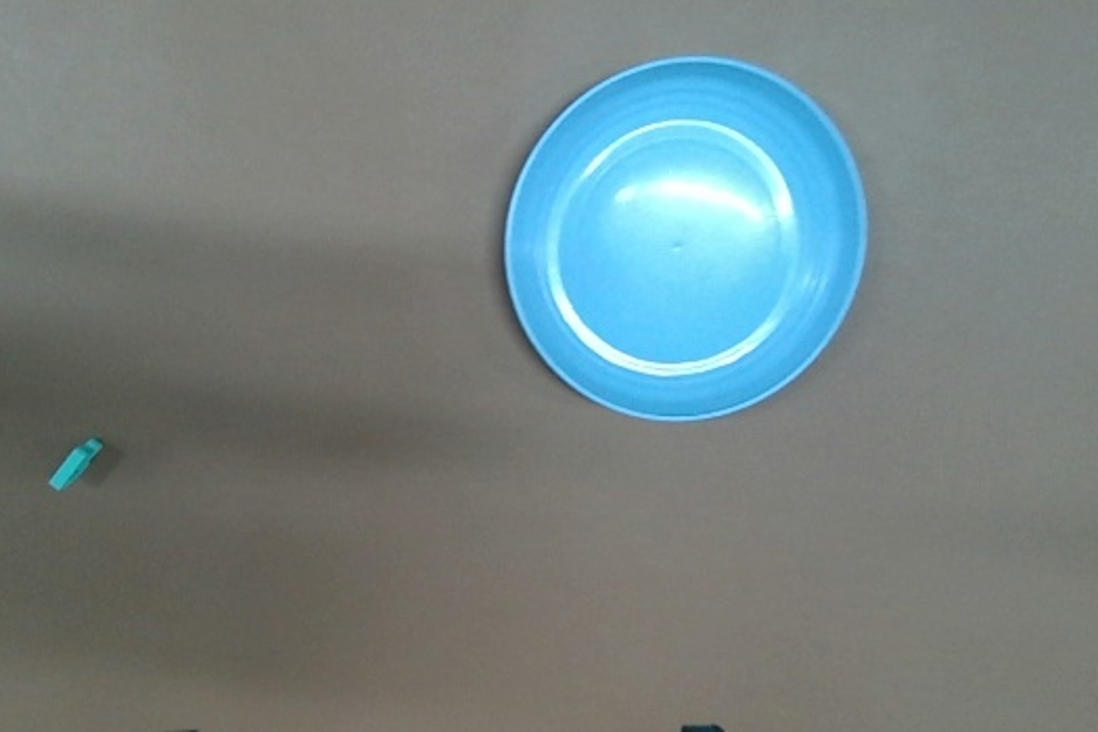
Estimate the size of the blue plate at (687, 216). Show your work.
Real size: about 19.5 cm
Edges: (687, 59), (687, 419)
Size in pixels = 419 - 59 = 360 px
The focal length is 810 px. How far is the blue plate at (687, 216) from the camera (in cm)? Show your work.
Depth = focal length * real size / size in pixels = 810 * 19.5 / 360 = 43.9 cm
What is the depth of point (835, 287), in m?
0.453
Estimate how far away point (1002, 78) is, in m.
0.435
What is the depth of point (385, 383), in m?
0.502
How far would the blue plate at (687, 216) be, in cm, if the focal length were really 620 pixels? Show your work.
Depth = focal length * real size / size in pixels = 620 * 19.5 / 360 = 33.6 cm
